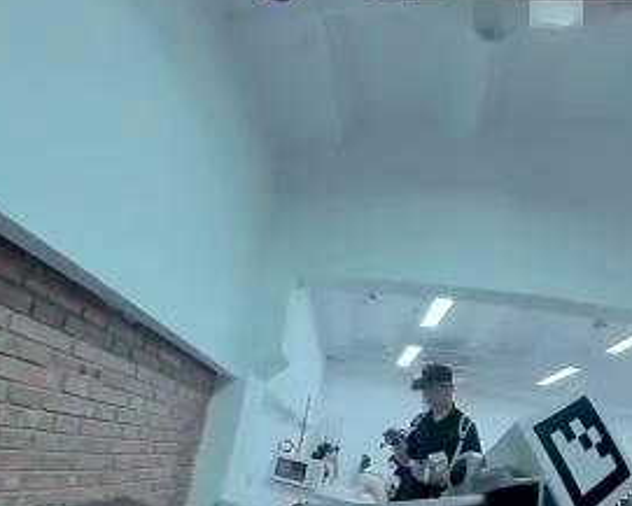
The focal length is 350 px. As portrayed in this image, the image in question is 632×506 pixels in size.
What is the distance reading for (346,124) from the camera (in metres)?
2.75

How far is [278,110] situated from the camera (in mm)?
2592

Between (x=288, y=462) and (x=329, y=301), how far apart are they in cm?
238.7

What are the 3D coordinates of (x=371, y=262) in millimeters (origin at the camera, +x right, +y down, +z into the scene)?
(345, 54, 2359)

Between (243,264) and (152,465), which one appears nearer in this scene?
(152,465)

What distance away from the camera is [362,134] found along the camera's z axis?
9.577 feet

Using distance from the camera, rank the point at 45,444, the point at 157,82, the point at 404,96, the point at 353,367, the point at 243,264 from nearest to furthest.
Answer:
the point at 45,444 < the point at 157,82 < the point at 243,264 < the point at 404,96 < the point at 353,367

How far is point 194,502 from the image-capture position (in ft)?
5.29

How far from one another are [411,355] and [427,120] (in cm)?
397.5

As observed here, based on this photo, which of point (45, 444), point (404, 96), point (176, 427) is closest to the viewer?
point (45, 444)

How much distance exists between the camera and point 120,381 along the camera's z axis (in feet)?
3.51

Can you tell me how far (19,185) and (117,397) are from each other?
842mm

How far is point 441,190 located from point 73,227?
234.8cm

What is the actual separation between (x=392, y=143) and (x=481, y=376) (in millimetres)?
4852

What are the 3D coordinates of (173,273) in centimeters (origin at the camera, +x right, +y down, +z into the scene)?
(-50.9, 6.2, 123.8)

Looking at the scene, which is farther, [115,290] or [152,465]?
[152,465]

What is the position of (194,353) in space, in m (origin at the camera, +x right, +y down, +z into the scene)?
(-0.525, 0.441, 1.483)

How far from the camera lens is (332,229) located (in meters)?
2.52

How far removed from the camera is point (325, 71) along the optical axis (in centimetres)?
230.6

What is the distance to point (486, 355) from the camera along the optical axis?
6.06m

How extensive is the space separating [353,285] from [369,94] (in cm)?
133.1

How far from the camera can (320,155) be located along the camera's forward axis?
2.87 meters
